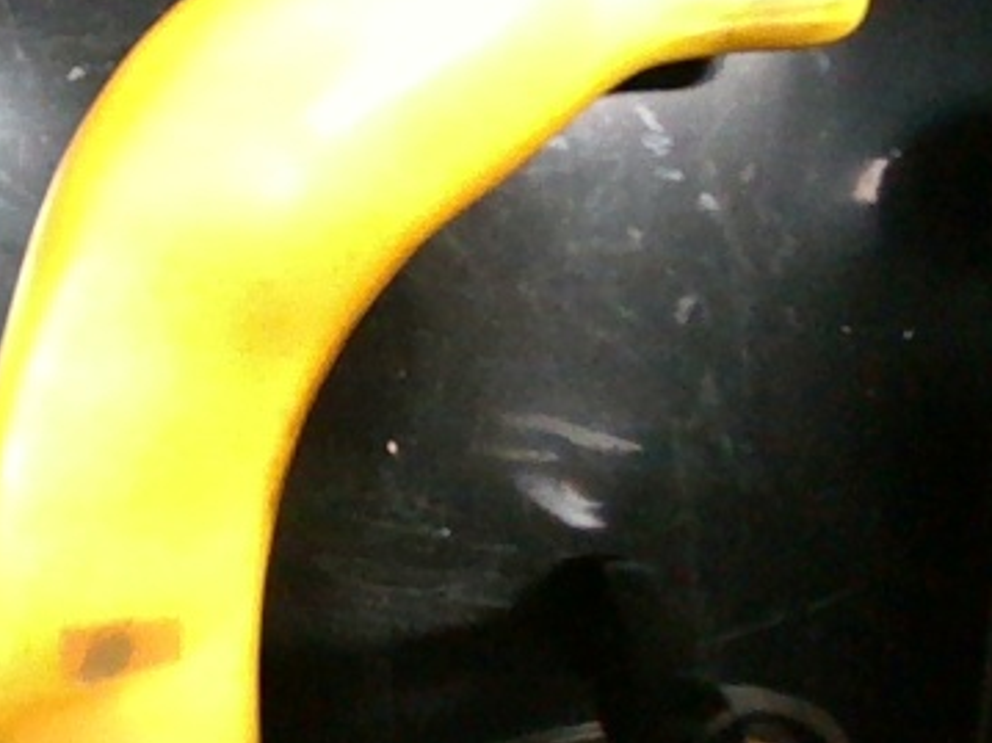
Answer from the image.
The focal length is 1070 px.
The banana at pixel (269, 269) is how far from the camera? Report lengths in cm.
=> 10.4 centimetres
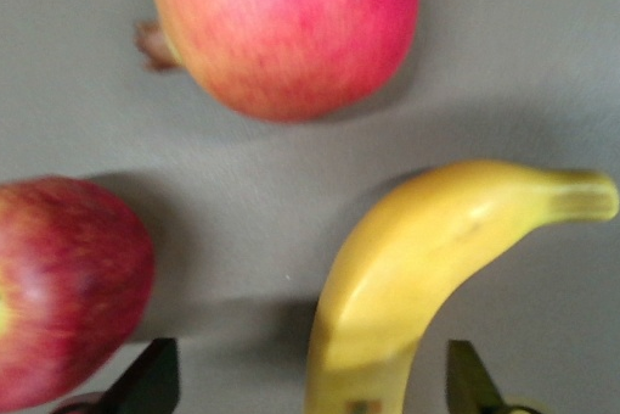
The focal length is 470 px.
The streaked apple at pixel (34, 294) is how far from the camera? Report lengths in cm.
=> 12.5 centimetres
